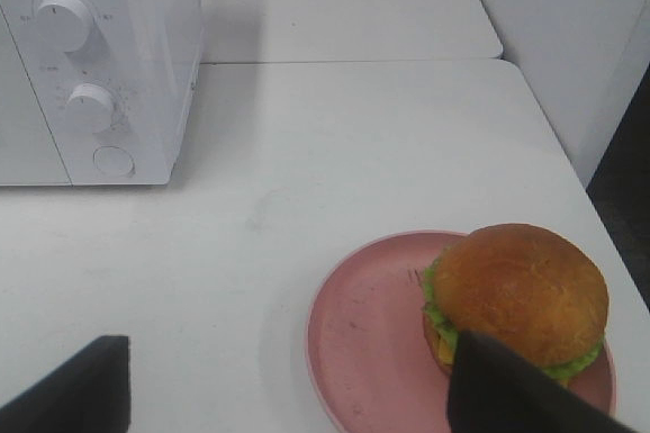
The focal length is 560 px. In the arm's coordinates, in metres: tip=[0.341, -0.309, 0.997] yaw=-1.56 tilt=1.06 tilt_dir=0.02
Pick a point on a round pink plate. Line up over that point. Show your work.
Round pink plate: at (369, 351)
Going straight down, the gripper lands: below the picture
Gap right in the picture ≈ 0.060 m
Gap up in the picture ≈ 0.142 m
Picture right, in the arm's axes = (cos(yaw), sin(yaw)) = (cos(-1.56), sin(-1.56)) = (0.011, -1.000)
Picture up, in the arm's axes = (-sin(yaw), cos(yaw)) = (1.000, 0.011)
Move = gap right × picture right + gap up × picture up = 0.060 × (0.011, -1.000) + 0.142 × (1.000, 0.011) = (0.143, -0.058) m
Goal = tip + move = (0.341, -0.309) + (0.143, -0.058) = (0.484, -0.367) m
Distance to move = √(0.143² + (-0.058)²) = 0.154 m
Lined up before the move (within 0.02 m)? 0.154 ≥ 0.02, so no
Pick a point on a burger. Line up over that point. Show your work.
Burger: at (517, 292)
Going straight down, the gripper lands: below the picture
Gap right in the picture ≈ 0.133 m
Gap up in the picture ≈ 0.127 m
Picture right, in the arm's axes = (cos(yaw), sin(yaw)) = (cos(-1.56), sin(-1.56)) = (0.011, -1.000)
Picture up, in the arm's axes = (-sin(yaw), cos(yaw)) = (1.000, 0.011)
Move = gap right × picture right + gap up × picture up = 0.133 × (0.011, -1.000) + 0.127 × (1.000, 0.011) = (0.128, -0.132) m
Goal = tip + move = (0.341, -0.309) + (0.128, -0.132) = (0.469, -0.441) m
Distance to move = √(0.128² + (-0.132)²) = 0.184 m
Lined up before the move (within 0.02 m)? 0.184 ≥ 0.02, so no
